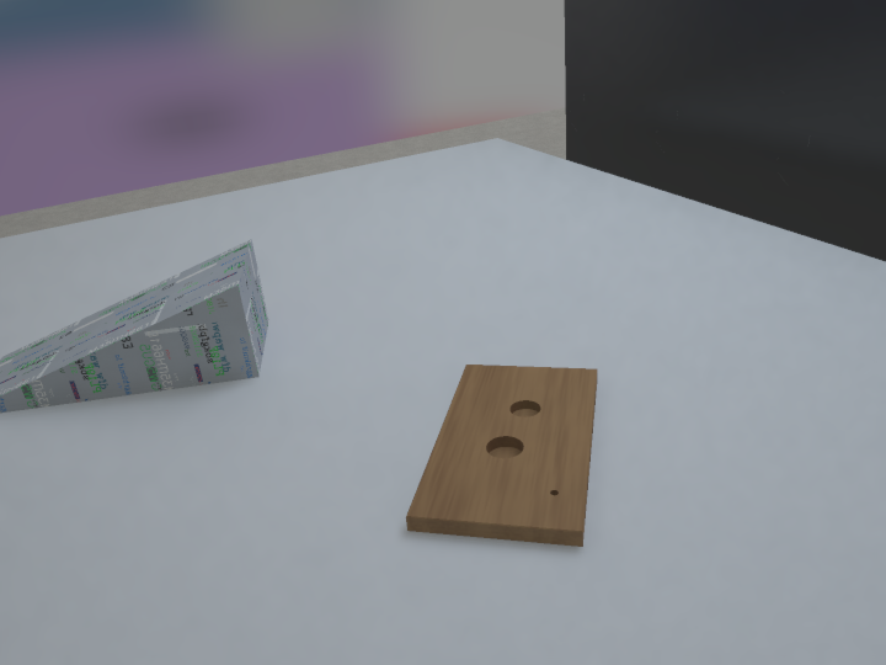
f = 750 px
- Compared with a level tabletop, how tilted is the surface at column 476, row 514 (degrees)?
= 0
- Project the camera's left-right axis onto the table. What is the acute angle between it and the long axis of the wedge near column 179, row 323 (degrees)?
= 8
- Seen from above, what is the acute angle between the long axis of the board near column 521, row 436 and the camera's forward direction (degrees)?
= 15
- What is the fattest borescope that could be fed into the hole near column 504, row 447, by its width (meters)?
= 0.021
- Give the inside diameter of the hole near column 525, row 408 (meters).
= 0.018
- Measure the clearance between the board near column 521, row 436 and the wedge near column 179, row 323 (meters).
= 0.146
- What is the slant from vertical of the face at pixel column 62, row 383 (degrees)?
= 0
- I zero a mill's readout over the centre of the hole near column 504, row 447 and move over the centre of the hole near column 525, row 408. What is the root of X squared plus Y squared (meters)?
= 0.040
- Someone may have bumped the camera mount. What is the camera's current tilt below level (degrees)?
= 27
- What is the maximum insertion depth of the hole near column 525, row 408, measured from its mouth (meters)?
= 0.006
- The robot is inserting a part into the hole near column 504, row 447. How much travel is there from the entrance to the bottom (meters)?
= 0.007
